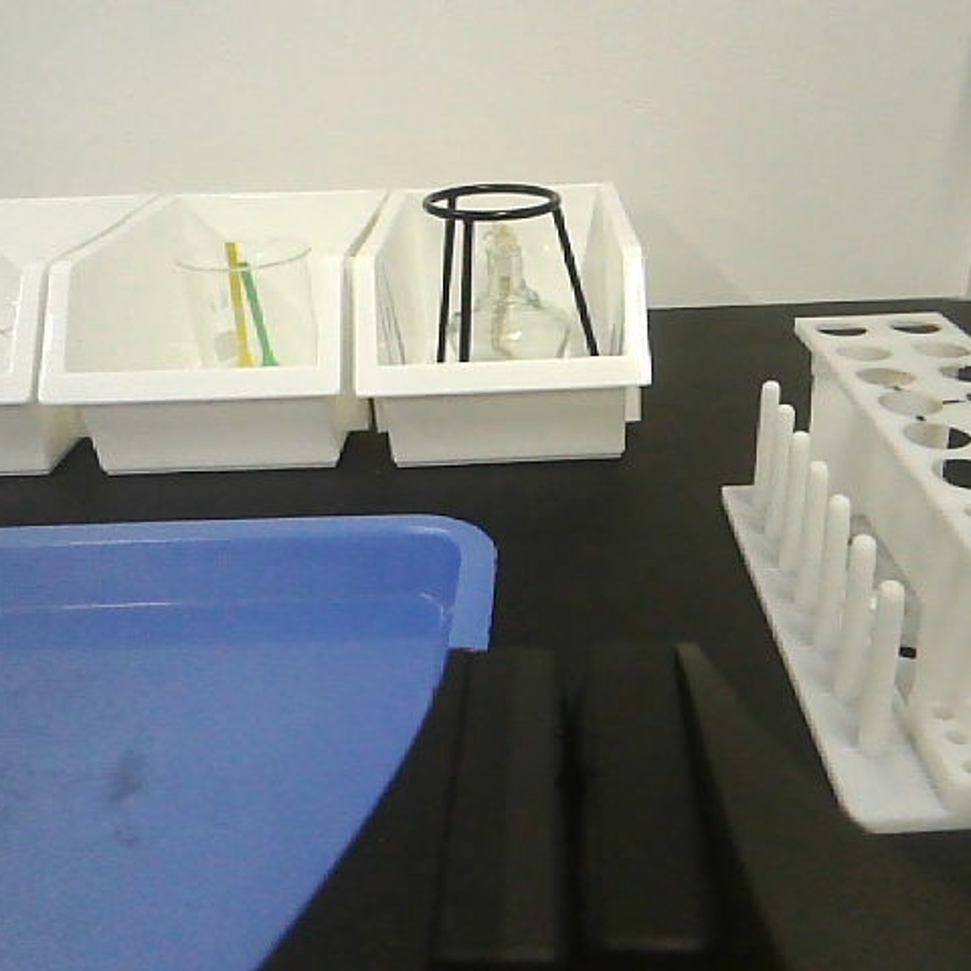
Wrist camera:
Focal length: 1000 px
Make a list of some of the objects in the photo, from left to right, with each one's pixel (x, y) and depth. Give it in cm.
1. white plastic bin: [124, 344]; 57.8 cm
2. clear glass beaker: [249, 302]; 57.5 cm
3. white plastic bin: [431, 411]; 52.9 cm
4. black metal ring stand: [439, 203]; 60.9 cm

